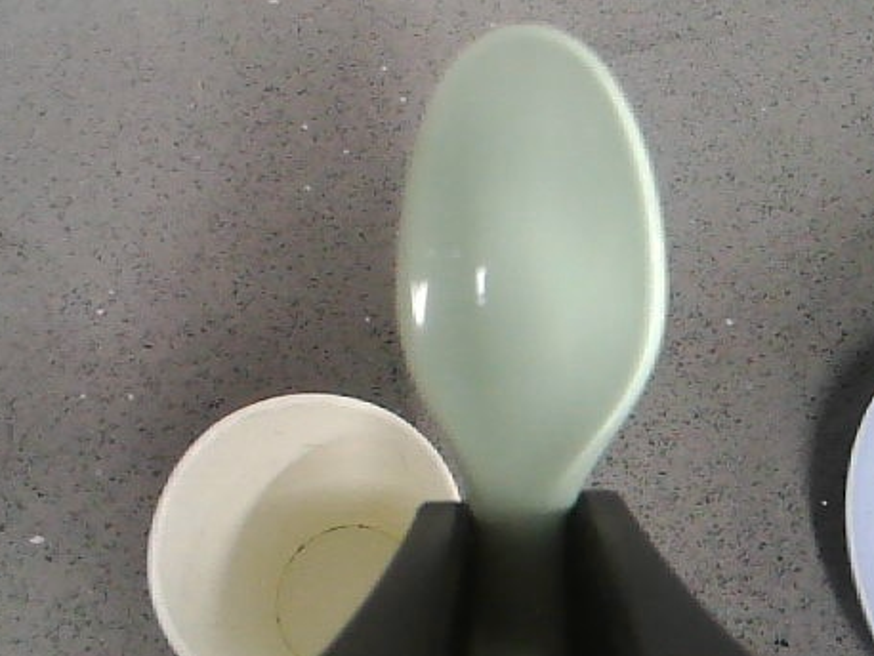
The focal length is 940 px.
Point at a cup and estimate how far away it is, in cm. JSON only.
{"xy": [283, 515], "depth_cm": 34.9}
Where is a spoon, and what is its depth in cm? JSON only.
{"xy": [529, 260], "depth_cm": 12.1}
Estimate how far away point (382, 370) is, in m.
0.422
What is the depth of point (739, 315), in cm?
44.5
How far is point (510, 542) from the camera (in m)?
0.112
